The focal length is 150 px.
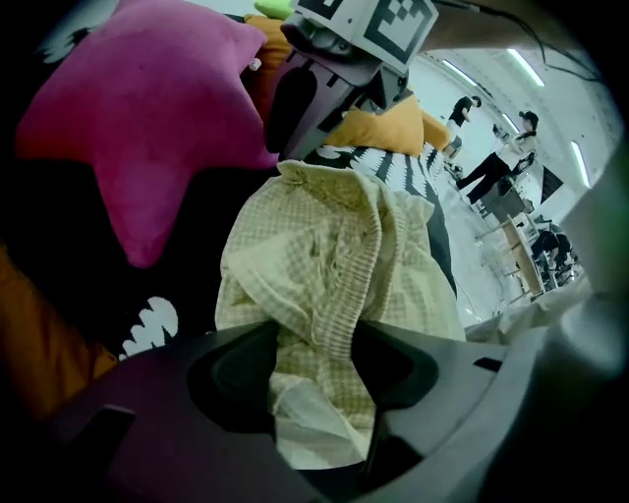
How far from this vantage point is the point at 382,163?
285 millimetres

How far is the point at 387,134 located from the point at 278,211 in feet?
1.14

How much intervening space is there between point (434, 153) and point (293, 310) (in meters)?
0.77

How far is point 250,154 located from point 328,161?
12.6 centimetres

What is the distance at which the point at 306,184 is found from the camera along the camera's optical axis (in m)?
0.13

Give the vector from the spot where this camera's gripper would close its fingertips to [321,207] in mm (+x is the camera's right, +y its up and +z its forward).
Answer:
(-1, 92, 21)

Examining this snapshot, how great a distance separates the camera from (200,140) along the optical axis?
0.11 m

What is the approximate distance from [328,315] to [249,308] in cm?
5.5

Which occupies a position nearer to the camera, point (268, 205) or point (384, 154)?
point (268, 205)

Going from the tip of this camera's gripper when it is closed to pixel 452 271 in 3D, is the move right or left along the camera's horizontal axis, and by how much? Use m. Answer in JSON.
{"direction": "right", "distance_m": 0.226}

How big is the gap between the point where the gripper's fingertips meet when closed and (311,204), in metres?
0.10

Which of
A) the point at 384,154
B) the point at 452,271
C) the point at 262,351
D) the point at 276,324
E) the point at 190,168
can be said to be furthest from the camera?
the point at 384,154

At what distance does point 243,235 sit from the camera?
0.12m

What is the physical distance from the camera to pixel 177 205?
124mm

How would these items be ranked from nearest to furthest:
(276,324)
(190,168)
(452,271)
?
1. (276,324)
2. (190,168)
3. (452,271)

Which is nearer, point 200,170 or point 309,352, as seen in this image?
point 309,352

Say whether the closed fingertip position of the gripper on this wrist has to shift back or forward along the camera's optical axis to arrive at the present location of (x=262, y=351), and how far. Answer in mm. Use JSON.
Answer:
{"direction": "back", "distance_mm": 37}

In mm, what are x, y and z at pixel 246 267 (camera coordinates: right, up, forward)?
(-48, -13, 101)

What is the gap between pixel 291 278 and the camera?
105mm

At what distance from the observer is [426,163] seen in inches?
18.30

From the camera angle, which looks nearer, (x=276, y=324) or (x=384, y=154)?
(x=276, y=324)

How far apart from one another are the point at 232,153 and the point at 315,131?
4.16 inches

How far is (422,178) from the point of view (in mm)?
341

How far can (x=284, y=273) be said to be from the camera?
0.10m

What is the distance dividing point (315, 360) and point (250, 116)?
25.2 cm

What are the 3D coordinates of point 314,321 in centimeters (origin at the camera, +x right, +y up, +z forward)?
(0.0, -4.9, 9.7)

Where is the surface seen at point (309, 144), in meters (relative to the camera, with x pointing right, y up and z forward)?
(-0.005, 0.109, 0.135)
